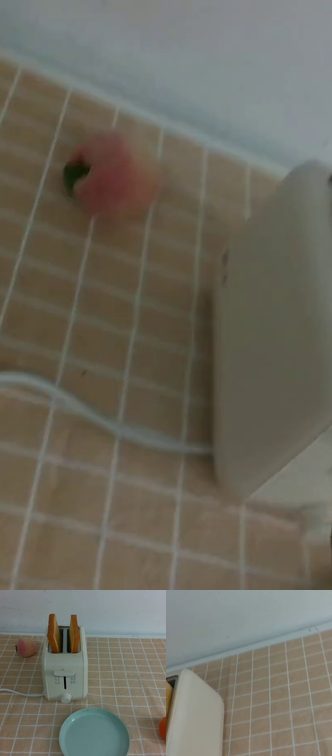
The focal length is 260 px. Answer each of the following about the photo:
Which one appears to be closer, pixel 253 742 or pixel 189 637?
pixel 253 742

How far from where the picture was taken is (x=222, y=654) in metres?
0.823

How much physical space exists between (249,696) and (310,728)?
191 mm

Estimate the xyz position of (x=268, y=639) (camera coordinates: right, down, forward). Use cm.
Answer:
(5.9, -10.0, 77.7)

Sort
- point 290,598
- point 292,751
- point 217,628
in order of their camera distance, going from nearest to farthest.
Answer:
point 292,751 < point 290,598 < point 217,628

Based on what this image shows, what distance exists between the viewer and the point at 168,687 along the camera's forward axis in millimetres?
504

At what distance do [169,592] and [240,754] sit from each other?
42.6 centimetres

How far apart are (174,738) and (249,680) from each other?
303 mm

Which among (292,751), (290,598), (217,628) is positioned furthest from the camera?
(217,628)

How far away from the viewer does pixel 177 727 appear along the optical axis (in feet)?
1.486

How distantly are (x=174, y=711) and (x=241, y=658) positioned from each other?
0.340 metres

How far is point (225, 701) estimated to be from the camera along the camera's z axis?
0.685 meters

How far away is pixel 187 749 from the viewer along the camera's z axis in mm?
449

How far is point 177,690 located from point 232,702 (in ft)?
0.654

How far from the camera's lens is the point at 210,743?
0.527 meters

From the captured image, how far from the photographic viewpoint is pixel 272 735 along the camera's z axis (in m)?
0.558

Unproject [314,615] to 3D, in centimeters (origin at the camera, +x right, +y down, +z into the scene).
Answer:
(17.9, -15.9, 70.8)

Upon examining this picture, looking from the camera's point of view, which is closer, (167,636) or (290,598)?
(290,598)

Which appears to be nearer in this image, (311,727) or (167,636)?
(311,727)

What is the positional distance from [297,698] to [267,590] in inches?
11.06

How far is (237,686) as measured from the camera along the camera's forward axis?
702mm

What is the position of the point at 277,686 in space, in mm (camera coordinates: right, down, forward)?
(71, 35, 641)

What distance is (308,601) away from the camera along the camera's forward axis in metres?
0.674
